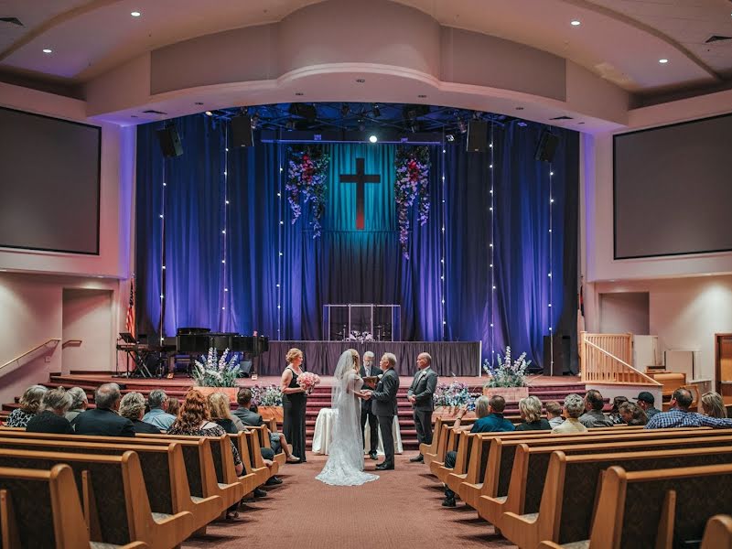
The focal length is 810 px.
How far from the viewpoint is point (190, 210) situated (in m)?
17.2

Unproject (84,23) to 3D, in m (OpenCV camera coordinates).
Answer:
(-4.41, -3.94, 12.62)

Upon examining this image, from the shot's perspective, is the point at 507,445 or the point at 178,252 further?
the point at 178,252

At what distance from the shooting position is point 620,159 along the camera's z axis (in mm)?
15471

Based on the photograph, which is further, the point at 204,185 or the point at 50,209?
the point at 204,185

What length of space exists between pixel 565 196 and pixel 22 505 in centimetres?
1540

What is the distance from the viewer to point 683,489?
2.99 m

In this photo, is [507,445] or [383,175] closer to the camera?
[507,445]

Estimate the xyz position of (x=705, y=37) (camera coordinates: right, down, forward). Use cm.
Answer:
(531, -372, 1260)

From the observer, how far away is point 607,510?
115 inches

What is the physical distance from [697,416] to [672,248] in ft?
31.1

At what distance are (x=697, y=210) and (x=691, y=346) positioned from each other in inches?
99.0

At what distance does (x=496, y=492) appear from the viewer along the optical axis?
4917 mm

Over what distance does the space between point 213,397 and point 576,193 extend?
12.3 m

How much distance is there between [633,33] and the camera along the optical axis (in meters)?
12.8

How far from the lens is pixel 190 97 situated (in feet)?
45.9

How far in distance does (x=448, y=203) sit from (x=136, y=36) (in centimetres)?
791

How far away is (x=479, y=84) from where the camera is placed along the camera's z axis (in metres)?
13.8

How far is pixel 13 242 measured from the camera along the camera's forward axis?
548 inches

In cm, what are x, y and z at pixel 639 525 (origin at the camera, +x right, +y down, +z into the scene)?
(102, 94, 300)

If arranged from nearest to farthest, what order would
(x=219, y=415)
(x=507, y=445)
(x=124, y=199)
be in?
(x=507, y=445)
(x=219, y=415)
(x=124, y=199)

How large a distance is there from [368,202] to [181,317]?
16.6ft

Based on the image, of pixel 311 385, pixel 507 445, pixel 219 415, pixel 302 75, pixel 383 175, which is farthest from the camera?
pixel 383 175
